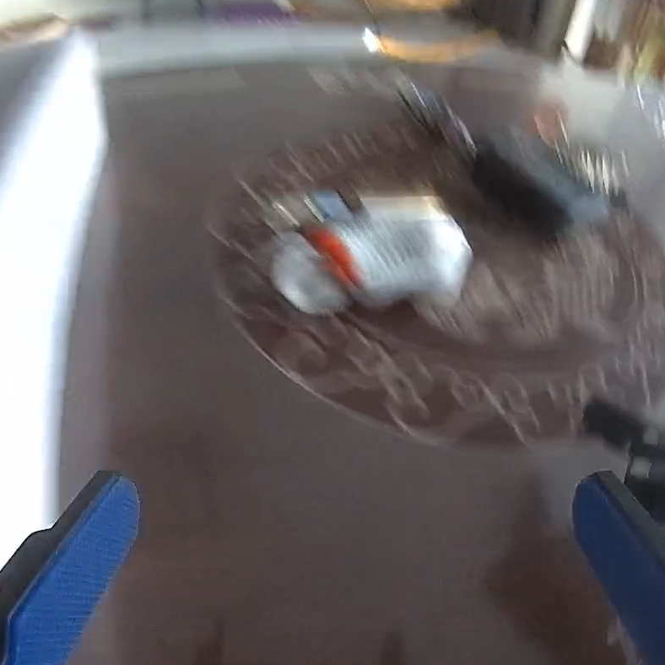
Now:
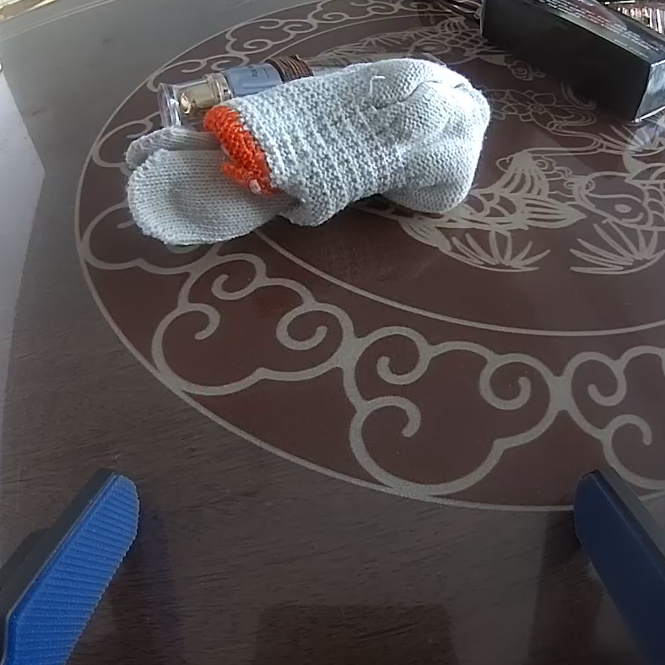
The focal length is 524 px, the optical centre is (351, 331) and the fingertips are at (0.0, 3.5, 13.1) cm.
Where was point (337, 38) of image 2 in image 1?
[369, 164]
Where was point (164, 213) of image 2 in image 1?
[299, 295]
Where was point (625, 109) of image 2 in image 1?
[550, 234]
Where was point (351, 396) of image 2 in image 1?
[389, 391]
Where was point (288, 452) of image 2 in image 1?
[361, 416]
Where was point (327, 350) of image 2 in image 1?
[377, 368]
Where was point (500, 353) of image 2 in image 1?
[462, 374]
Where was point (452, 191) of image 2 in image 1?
[449, 297]
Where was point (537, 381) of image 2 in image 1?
[480, 390]
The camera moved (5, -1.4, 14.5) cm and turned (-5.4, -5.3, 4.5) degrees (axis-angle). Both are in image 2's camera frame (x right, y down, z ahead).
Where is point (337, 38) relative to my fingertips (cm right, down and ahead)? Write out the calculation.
Same point in image 1: (369, 164)
Lens distortion: significant, but it mostly cancels in the depth
Without the rotation = (369, 164) rotated by (5.4, 5.3, -4.5) degrees = (404, 104)
Disparity in x = 404 - 337 = 67 px
Pixels from centre = 404 - 351 = 53 px
Depth = (focal length * move right - pixels from centre * move ahead) / disparity = (524 * 5 - 53 * 14.5) / 67 = (2620 - 768.5) / 67 = 1851.5 / 67 = 27.6 cm
Right of the camera: about -0.8 cm
Down from the camera: about -17.4 cm
From the fingertips = (right, down, depth) - fingertips = (-0.8, -17.4, 27.6) - (0.0, 3.5, 13.1) = (-0.8, -20.9, 14.5) cm
Between the fingers? no
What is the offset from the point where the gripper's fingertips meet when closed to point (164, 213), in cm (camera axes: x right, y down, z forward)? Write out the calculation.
Same point in image 1: (299, 295)
Lens distortion: significant, but it mostly cancels in the depth
Without the rotation = (299, 295) rotated by (5.4, 5.3, -4.5) degrees = (343, 248)
Disparity in x = 343 - 164 = 179 px
Pixels from centre = 343 - 351 = -8 px
Depth = (focal length * move right - pixels from centre * move ahead) / disparity = (524 * 5 - (-8) * 14.5) / 179 = (2620 - (-116)) / 179 = 2736 / 179 = 15.3 cm
Right of the camera: about -5.8 cm
Down from the camera: about -3.7 cm
From the fingertips = (right, down, depth) - fingertips = (-5.8, -3.7, 15.3) - (0.0, 3.5, 13.1) = (-5.8, -7.2, 2.2) cm
Between the fingers? no
